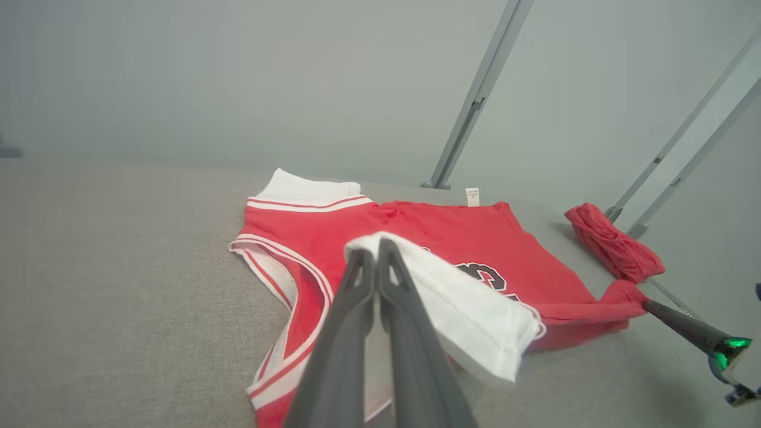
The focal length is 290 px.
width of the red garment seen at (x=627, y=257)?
2.2in.
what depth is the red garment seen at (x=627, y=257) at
17.3in.
